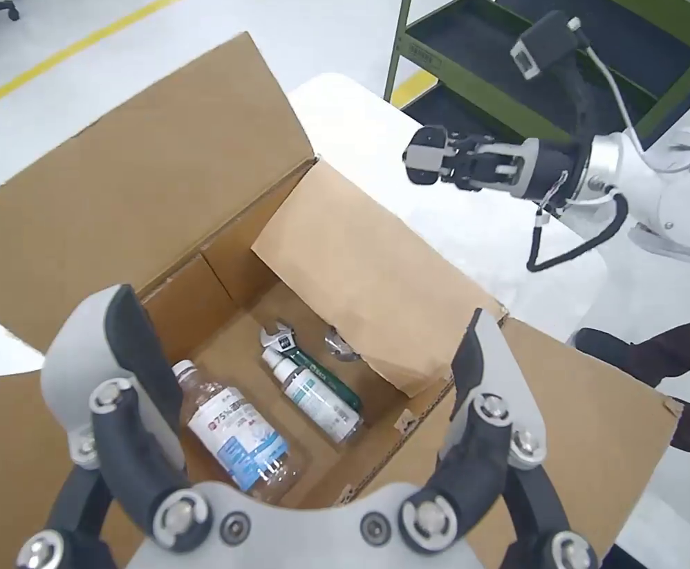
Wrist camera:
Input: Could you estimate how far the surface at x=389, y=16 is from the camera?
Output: 176 cm.
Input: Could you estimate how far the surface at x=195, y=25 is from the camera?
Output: 167 cm.
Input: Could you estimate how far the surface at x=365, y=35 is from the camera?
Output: 169 cm.
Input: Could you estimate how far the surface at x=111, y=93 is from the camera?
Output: 145 cm.
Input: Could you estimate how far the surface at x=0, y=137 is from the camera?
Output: 131 cm.
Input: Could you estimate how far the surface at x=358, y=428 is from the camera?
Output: 37 cm.
